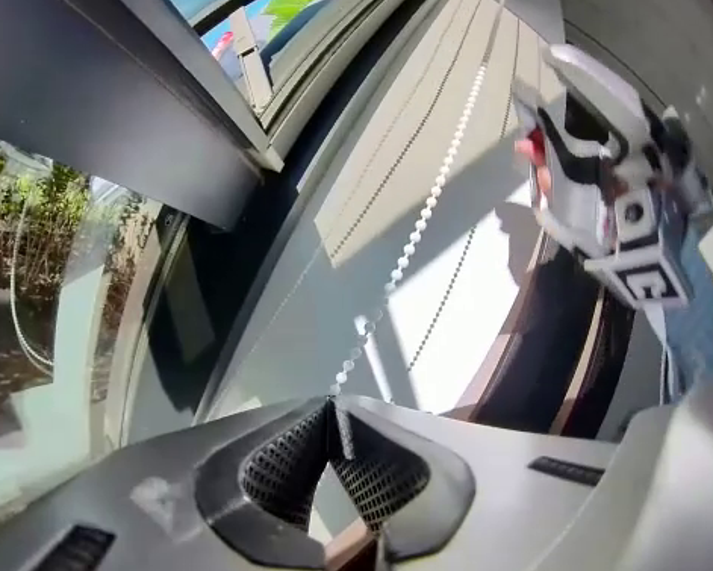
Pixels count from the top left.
From where the picture was taken, the surface at column 414, row 305 is about 23.3 centimeters away.
From where the picture was taken, the surface at column 507, row 220 is about 22.9 centimeters away.
From where the picture was taken, the surface at column 306, row 247 is about 24.1 centimeters away.
From where the picture was taken, the surface at column 244, row 177 is about 18.2 centimeters away.
From where the picture was taken, the surface at column 230, row 315 is about 21.3 centimeters away.
